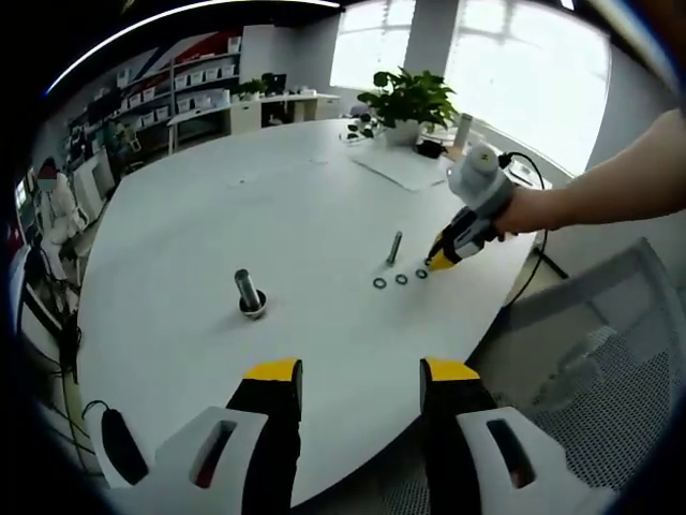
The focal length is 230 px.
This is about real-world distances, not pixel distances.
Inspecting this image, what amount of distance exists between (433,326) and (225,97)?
3.462m

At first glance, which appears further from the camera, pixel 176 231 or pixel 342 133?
pixel 342 133

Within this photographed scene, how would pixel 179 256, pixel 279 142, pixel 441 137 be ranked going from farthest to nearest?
pixel 441 137 > pixel 279 142 > pixel 179 256

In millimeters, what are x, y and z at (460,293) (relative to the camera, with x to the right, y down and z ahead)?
(159, 50, 326)

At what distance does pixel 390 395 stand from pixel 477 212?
235mm

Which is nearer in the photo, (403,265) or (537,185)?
(403,265)

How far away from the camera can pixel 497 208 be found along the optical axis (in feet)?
0.768

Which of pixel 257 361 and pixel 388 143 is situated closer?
pixel 257 361

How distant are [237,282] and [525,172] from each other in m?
1.719

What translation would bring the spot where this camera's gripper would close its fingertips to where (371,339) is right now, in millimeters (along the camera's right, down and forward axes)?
(19, 42, 135)

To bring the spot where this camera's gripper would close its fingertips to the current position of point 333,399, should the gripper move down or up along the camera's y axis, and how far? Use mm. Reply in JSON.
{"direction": "down", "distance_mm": 92}

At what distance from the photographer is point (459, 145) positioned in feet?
3.294

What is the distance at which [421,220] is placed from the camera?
0.454 meters

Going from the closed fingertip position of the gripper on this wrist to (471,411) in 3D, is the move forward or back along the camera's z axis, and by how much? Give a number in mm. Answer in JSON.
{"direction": "back", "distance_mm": 66}

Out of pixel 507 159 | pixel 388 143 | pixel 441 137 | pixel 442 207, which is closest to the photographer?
pixel 507 159

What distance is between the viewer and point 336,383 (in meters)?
0.217

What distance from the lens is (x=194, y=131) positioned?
11.144 ft

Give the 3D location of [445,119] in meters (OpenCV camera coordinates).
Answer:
(0.403, -0.652, 0.843)

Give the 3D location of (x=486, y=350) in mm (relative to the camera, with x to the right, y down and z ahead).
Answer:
(712, 494, 1049)

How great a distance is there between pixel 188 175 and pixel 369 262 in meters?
0.630

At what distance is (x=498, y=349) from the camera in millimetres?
1052

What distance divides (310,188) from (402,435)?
1.616 ft

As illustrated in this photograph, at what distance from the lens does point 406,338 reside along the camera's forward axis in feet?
0.868

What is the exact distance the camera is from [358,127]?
0.766m

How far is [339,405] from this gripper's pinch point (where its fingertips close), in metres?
0.124

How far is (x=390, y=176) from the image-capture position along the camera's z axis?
592 millimetres

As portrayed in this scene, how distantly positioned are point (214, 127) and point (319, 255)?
5.420 metres
